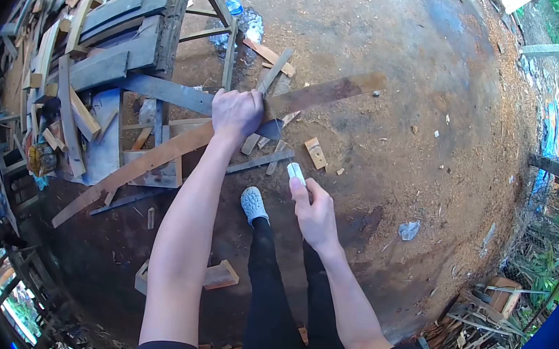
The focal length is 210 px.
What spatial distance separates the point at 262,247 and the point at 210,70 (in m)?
0.921

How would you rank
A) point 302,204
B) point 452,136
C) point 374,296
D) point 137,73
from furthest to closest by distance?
point 374,296
point 452,136
point 137,73
point 302,204

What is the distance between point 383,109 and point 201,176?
1.106 metres

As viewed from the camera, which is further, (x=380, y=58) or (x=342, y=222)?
(x=342, y=222)

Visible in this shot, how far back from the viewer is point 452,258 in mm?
1461

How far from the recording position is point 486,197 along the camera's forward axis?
1317mm

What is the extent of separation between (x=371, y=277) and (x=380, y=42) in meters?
1.636

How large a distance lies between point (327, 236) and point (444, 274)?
2.282 metres

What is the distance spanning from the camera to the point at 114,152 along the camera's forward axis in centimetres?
45.3

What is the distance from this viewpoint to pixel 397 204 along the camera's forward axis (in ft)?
4.074

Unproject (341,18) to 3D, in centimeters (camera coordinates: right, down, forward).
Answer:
(32.7, -87.5, 90.0)

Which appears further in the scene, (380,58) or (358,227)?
(358,227)

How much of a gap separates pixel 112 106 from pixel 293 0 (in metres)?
1.029

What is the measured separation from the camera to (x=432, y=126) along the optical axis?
1.101m

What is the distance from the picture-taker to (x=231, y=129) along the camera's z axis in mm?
374

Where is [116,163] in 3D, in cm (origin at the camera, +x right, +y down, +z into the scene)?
(-45.5, -3.1, 46.0)

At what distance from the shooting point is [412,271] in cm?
143.8

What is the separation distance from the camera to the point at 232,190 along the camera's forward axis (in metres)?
1.184

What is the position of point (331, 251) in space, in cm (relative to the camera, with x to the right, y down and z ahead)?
(8.5, 12.8, 32.6)

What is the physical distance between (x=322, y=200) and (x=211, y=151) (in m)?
0.206

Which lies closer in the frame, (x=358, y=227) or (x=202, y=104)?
(x=202, y=104)

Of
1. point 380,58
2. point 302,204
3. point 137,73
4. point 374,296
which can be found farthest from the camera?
point 374,296

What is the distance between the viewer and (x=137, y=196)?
1204mm
